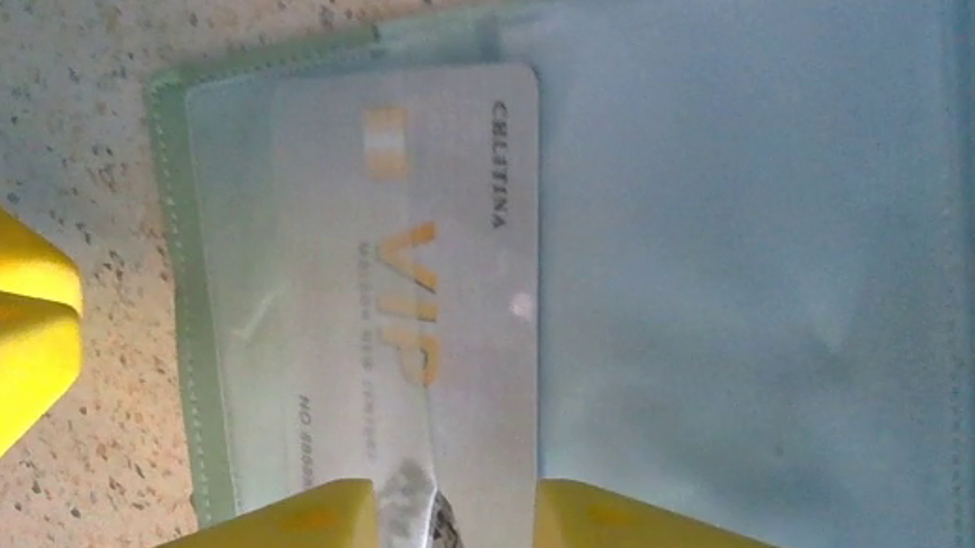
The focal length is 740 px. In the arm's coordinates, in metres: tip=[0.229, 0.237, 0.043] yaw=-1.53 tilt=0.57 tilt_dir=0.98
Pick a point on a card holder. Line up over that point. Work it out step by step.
Card holder: at (742, 272)
Where the gripper would land: (534, 436)
Gap right in the image ≈ 0.029 m
Gap up in the image ≈ 0.029 m
Image right, in the arm's axes = (cos(yaw), sin(yaw)) = (cos(-1.53), sin(-1.53)) = (0.041, -0.999)
Image up, in the arm's axes = (-sin(yaw), cos(yaw)) = (0.999, 0.041)
Move = gap right × image right + gap up × image up = 0.029 × (0.041, -0.999) + 0.029 × (0.999, 0.041) = (0.030, -0.028) m
Target = tip + move = (0.229, 0.237) + (0.030, -0.028) = (0.259, 0.209) m
Distance to move = √(0.030² + (-0.028)²) = 0.041 m
Lined up to begin with (within 0.02 m)? 0.041 ≥ 0.02, so no
